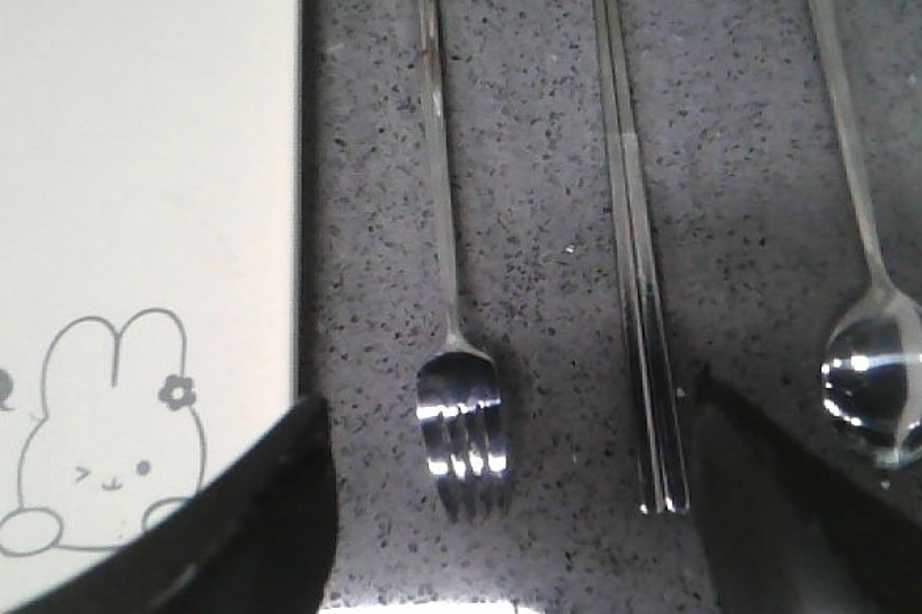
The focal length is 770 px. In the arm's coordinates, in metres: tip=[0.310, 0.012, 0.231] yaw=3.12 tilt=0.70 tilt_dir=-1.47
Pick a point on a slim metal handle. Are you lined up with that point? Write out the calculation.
Slim metal handle: at (431, 57)
Going straight down, the gripper lands at: (560, 474)
Offset right in the picture ≈ -0.038 m
Offset up in the picture ≈ 0.137 m
Picture right, in the arm's axes = (cos(yaw), sin(yaw)) = (cos(3.12), sin(3.12)) = (-1.000, 0.022)
Picture up, in the arm's axes = (-sin(yaw), cos(yaw)) = (-0.022, -1.000)
Move = offset right × picture right + offset up × picture up = -0.038 × (-1.000, 0.022) + 0.137 × (-0.022, -1.000) = (0.035, -0.138) m
New position = tip + move = (0.310, 0.012) + (0.035, -0.138) = (0.345, -0.126) m
Distance to move = √(0.035² + (-0.138)²) = 0.142 m
Lined up (within 0.02 m)? 0.142 ≥ 0.02, so no
